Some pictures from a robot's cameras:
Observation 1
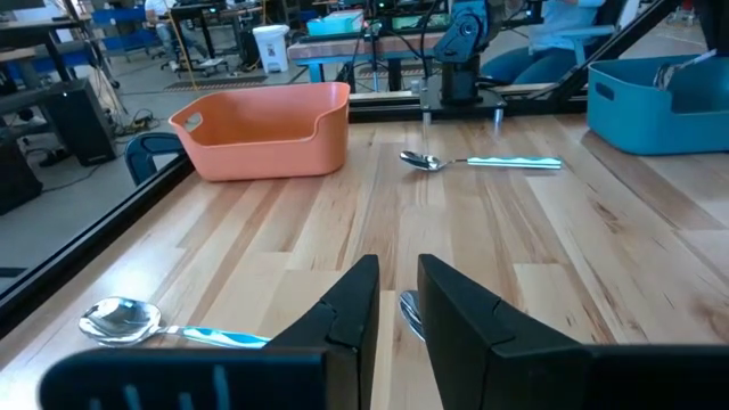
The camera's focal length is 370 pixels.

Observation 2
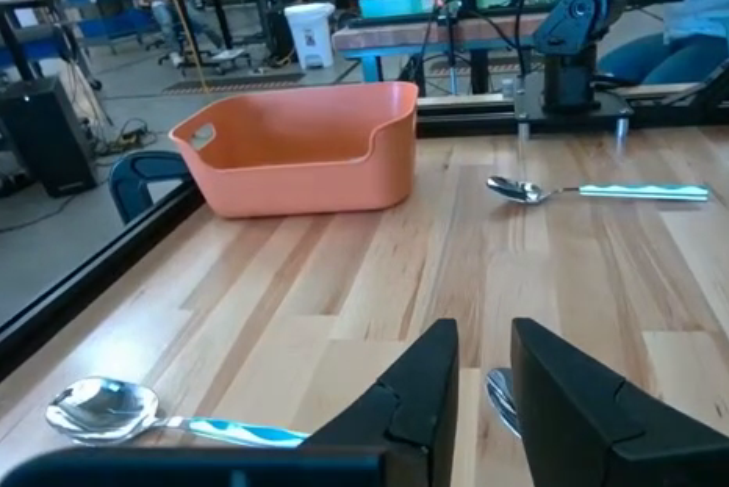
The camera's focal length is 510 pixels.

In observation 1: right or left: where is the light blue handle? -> left
